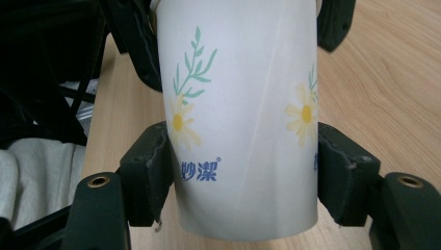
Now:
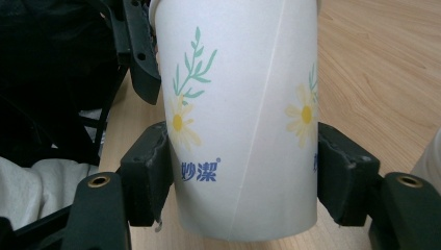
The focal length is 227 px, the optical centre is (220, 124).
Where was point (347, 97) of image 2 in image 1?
[365, 84]
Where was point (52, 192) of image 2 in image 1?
[32, 176]
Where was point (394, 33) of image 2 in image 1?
[418, 14]
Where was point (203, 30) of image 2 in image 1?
moved
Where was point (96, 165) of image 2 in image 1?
[81, 144]
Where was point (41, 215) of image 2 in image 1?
[20, 203]
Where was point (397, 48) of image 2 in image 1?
[421, 31]
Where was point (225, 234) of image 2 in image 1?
moved
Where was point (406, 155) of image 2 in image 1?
[429, 154]
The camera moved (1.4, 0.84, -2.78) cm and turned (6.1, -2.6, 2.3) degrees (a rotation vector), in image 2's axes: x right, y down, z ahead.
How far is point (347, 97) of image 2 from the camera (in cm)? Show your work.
Match in image 1: (365, 84)
Lens distortion: small
Without the rotation = (365, 84) rotated by (-6.1, 2.6, -2.3) degrees = (376, 102)
Disparity in x = 376 - 347 = 29 px
Pixels from centre = 376 - 220 = 156 px
Depth = (focal length · move right - pixels from centre · move ahead) / disparity = (227 · 1.4 - 156 · (-2.78)) / 29 = (317.8 - (-433.68)) / 29 = 751.48 / 29 = 25.9 cm
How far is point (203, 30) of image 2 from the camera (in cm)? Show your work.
Match in image 1: it moved, so can't triangulate
Depth ≈ 6.1 cm
